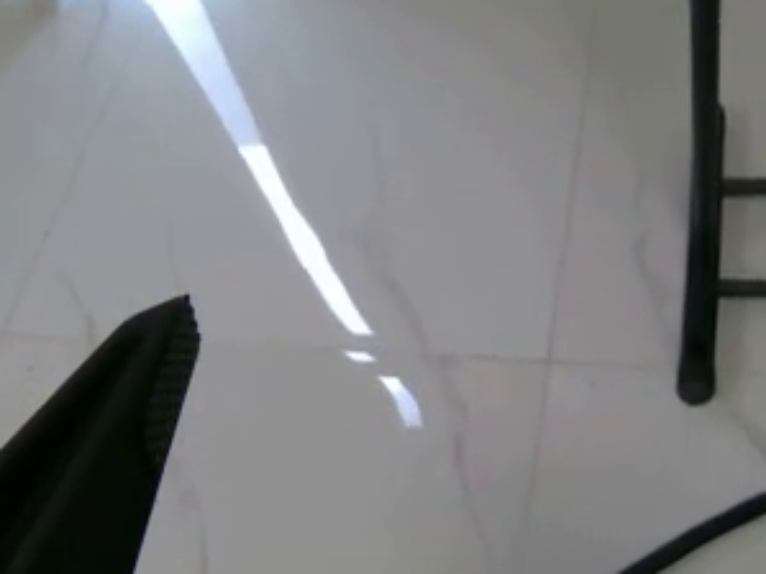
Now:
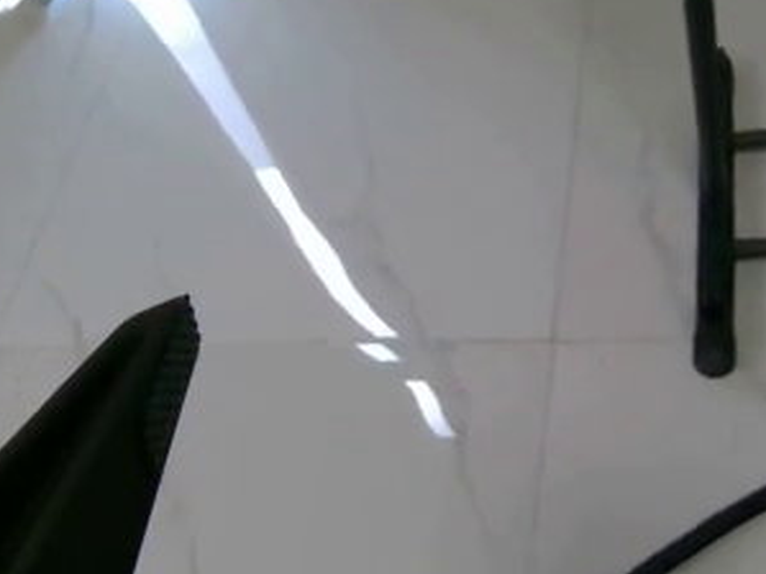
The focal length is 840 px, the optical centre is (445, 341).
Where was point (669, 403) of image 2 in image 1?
[652, 427]
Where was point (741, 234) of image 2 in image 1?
[725, 274]
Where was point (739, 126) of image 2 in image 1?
[727, 173]
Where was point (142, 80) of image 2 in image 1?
[155, 79]
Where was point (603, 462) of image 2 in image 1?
[590, 477]
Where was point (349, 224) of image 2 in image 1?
[358, 237]
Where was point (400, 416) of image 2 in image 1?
[403, 424]
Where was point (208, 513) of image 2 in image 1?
[218, 506]
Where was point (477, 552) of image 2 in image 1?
[472, 554]
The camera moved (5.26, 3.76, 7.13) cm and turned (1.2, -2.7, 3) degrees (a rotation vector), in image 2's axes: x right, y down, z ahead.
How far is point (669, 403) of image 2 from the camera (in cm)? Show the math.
Match in image 1: (652, 427)
Lens distortion: small
Without the rotation = (652, 427) rotated by (-1.2, 2.7, -3) degrees = (700, 434)
Disparity in x = 700 - 669 = 31 px
Pixels from centre = 700 - 445 = 255 px
Depth = (focal length * move right - pixels from centre * move ahead) / disparity = (840 * 5.26 - 255 * 7.13) / 31 = (4418.4 - 1818.15) / 31 = 2600.25 / 31 = 83.9 cm
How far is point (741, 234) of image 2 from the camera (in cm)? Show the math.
Match in image 1: (725, 274)
Lens distortion: small
Without the rotation = (725, 274) rotated by (-1.2, 2.7, -3) degrees = (766, 275)
Disparity in y = 275 - 234 = 41 px
Pixels from centre = 275 - 341 = -66 px
Depth = (focal length * move down - pixels from centre * move ahead) / disparity = (840 * 3.76 - (-66) * 7.13) / 41 = (3158.4 - (-470.58)) / 41 = 3628.98 / 41 = 88.5 cm
